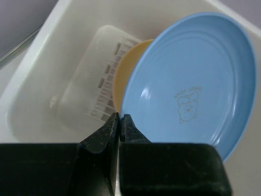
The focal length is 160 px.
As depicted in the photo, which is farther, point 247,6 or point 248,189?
point 247,6

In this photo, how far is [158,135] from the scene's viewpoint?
0.576 feet

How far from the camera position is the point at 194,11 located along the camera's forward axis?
0.753 ft

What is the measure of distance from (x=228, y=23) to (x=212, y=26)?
17mm

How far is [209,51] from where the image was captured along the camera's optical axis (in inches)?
6.95

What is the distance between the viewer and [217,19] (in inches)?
6.04

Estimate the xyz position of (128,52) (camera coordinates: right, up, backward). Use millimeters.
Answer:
(1, 77, -265)

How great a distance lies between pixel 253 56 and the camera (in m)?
0.192

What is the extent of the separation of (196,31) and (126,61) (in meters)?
0.128

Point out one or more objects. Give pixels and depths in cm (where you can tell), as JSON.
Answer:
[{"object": "orange plate", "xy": [126, 73]}, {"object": "white plastic bin", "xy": [41, 61], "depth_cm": 16.6}, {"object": "light blue plate", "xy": [191, 82], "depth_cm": 18.2}]

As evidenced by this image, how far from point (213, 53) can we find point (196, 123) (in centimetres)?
8.4

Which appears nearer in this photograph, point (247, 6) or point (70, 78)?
point (70, 78)

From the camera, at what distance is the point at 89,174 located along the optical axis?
0.152 feet

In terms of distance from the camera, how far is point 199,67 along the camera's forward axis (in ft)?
0.586

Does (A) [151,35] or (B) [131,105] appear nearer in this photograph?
(B) [131,105]

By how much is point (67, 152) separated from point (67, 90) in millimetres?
287

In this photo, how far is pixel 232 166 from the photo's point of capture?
0.892 ft

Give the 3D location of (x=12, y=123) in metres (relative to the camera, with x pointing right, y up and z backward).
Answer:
(-0.105, -0.021, -0.144)
